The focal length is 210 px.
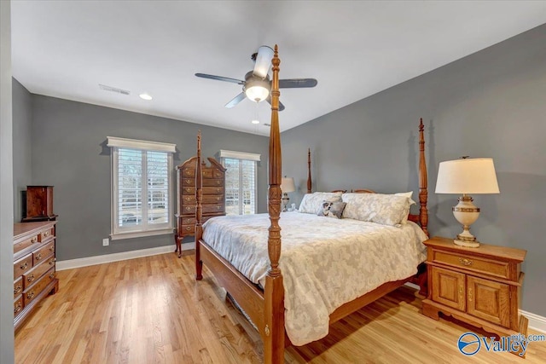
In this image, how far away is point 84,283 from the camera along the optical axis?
2842 millimetres

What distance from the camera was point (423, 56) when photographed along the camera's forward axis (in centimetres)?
240

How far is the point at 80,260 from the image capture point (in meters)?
3.46

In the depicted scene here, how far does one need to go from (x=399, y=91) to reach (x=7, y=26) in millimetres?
3683

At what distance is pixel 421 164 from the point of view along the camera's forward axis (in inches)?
101

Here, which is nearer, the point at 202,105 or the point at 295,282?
the point at 295,282

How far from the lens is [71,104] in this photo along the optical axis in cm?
345

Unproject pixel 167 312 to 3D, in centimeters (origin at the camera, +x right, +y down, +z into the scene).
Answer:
(-109, 135, 219)

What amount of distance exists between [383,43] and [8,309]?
3.28 m

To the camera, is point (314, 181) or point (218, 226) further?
point (314, 181)

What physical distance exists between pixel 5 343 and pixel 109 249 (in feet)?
10.7

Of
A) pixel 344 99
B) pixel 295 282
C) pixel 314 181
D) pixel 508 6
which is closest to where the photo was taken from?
pixel 295 282

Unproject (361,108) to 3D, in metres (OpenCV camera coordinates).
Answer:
(1.47, -1.22, 3.54)

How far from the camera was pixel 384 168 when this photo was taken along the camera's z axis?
3.19 meters

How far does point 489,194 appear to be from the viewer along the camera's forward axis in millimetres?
2246

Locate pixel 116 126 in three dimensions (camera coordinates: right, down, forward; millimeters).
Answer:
(-2797, -991, 3787)

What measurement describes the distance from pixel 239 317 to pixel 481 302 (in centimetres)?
221

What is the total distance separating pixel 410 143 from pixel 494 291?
182 centimetres

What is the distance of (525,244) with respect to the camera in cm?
203

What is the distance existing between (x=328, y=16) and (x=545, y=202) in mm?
2571

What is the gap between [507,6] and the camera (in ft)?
5.75

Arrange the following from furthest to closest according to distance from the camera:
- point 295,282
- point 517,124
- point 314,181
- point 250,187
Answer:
point 250,187 > point 314,181 > point 517,124 > point 295,282
